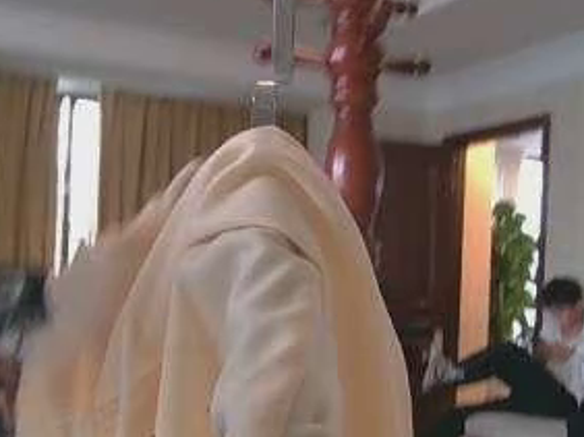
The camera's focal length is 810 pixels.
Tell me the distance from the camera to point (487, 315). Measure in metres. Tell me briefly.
I'd estimate 5.75 meters.
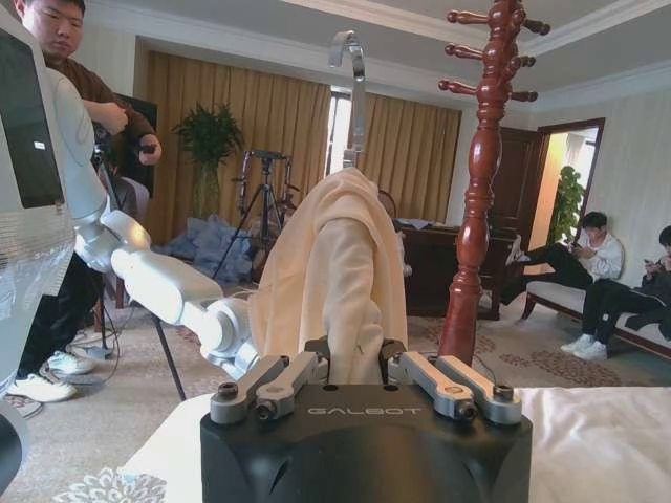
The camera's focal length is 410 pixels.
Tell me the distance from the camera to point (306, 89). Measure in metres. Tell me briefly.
I'd estimate 5.11 meters.
